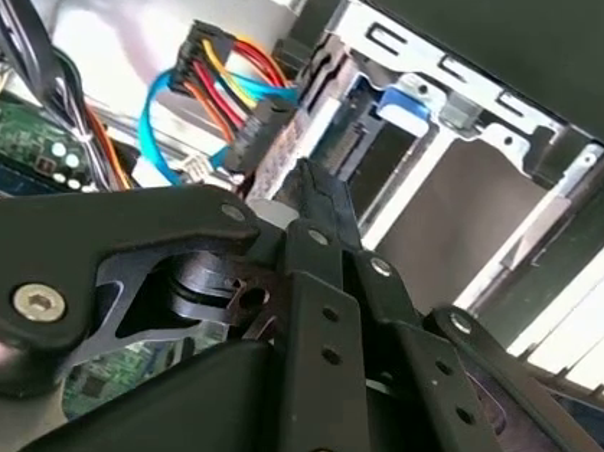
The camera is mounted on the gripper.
How far is point <74, 340> from point <459, 444>? Answer in centimeters. Just the number.
5.3

At what distance from the camera does point <134, 6> appear? Answer in centimeters. Just the number.
32.0

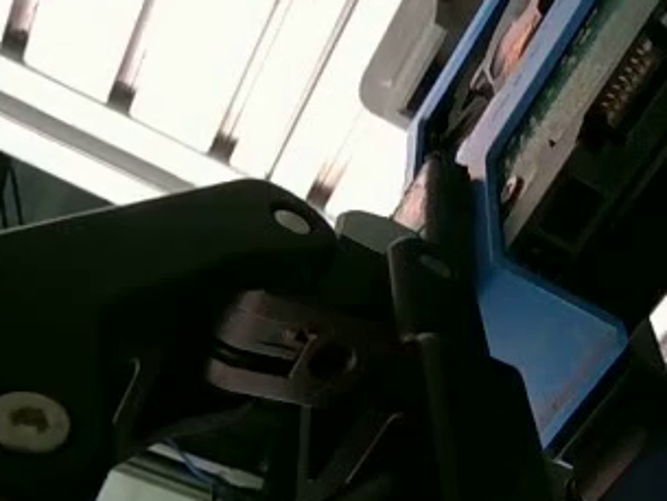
How far is point <641, 357> from point <40, 82>? Answer in centimeters. Just the number.
27.1

At what distance from the camera does point <641, 357> appear? Answer in centimeters. Just the number.
12.4

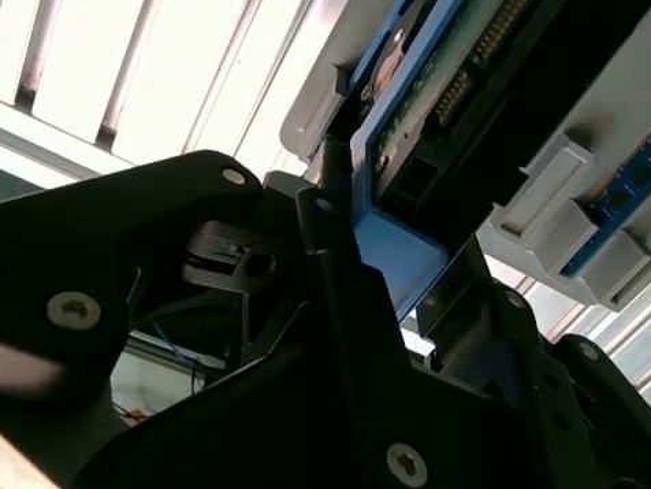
How far is point <198, 44> from point <629, 192>? Answer in centimeters. Just the number.
21.2

At what distance from the camera does point <86, 43> appear? Answer in centimeters. Just the number.
24.8

